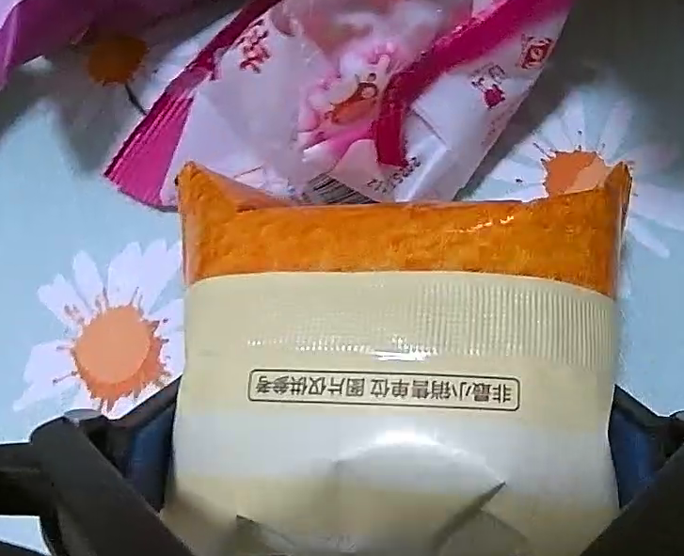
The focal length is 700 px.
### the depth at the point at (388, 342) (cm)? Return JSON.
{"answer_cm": 9.5}

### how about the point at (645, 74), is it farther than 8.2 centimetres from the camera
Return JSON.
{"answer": true}

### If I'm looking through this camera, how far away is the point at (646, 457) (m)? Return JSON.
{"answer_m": 0.100}

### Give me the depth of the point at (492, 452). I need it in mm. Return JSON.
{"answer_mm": 91}

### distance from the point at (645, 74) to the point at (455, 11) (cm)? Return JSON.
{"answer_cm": 7.3}

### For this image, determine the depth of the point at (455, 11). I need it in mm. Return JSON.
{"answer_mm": 162}

